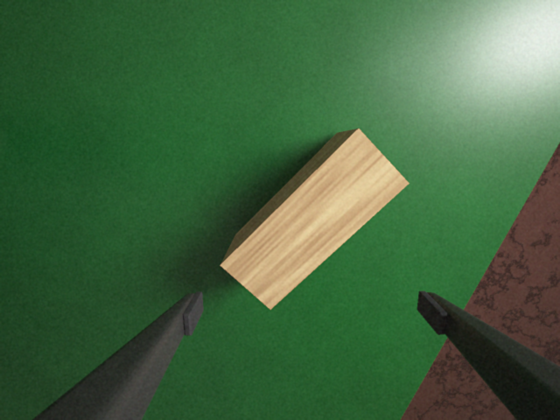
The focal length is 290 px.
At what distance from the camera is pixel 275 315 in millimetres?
260

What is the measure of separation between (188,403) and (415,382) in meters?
0.223

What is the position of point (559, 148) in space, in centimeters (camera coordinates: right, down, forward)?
(96.2, -21.2, 98.2)

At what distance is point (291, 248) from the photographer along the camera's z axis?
0.584ft

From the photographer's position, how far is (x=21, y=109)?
22.1 cm

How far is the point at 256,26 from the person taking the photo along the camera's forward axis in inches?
8.15

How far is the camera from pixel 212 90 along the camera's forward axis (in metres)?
0.217

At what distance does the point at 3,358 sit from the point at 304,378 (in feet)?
0.946

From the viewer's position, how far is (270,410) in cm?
28.4

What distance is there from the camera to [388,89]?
216mm

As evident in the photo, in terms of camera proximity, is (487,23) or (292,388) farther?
(292,388)

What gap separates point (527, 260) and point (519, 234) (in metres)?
0.115

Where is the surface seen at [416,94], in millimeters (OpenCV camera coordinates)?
(104, -88, 217)

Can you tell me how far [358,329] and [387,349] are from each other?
36mm

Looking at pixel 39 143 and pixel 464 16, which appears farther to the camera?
pixel 39 143

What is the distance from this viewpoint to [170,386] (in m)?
0.278

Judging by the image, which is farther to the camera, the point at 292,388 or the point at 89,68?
the point at 292,388
